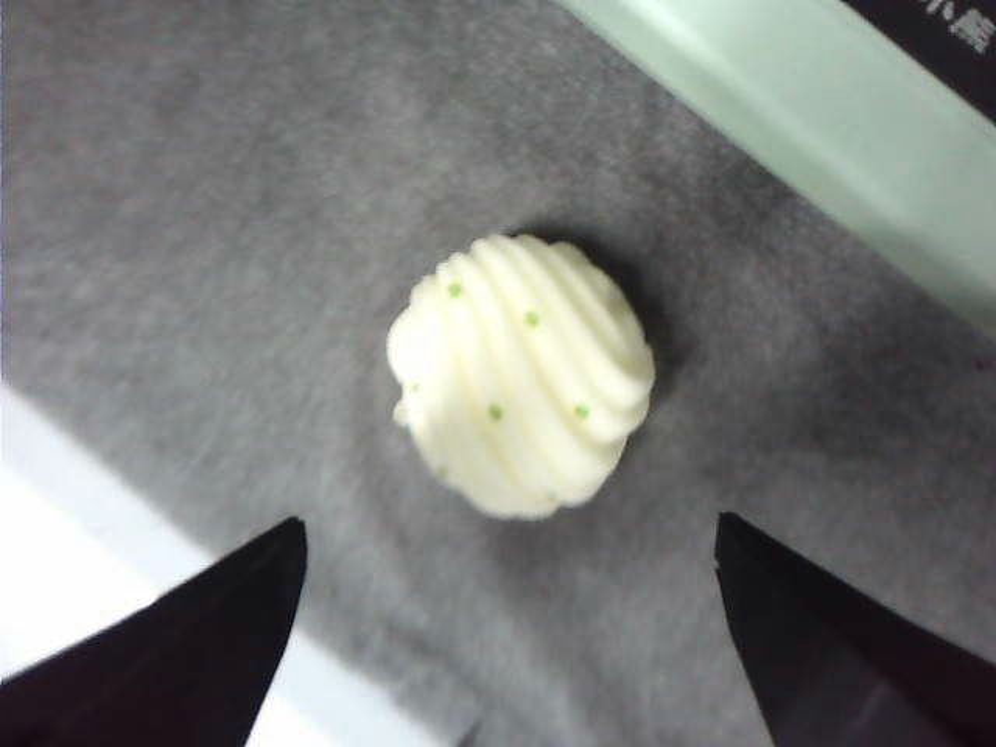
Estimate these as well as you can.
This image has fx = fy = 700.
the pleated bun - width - 5.5 cm.
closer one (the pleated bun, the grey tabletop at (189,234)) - The pleated bun.
